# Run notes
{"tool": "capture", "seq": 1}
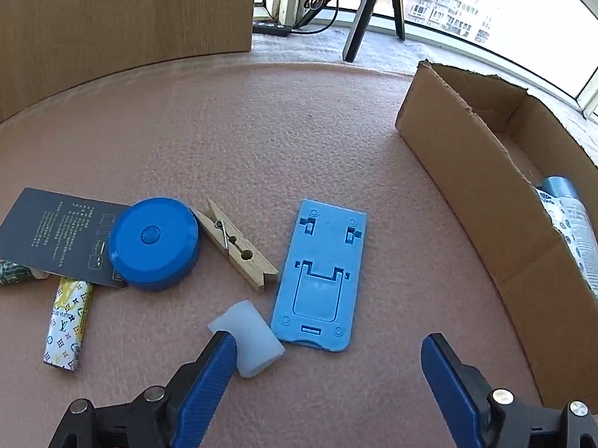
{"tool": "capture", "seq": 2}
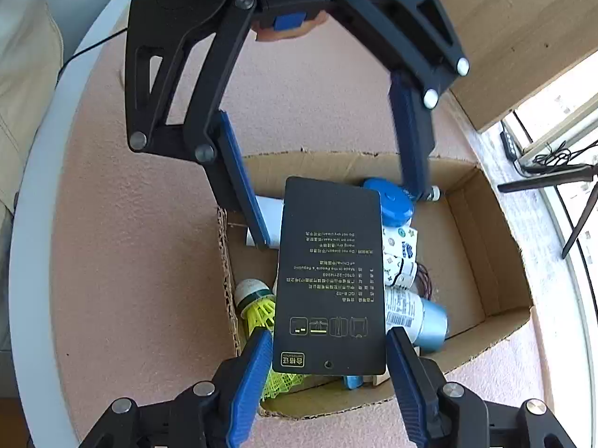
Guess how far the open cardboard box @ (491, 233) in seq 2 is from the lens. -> ~11.1 inches.
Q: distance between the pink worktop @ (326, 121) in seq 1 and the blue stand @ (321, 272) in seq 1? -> ~5.2 inches.
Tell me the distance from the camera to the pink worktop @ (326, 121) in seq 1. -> ~8.3 inches.
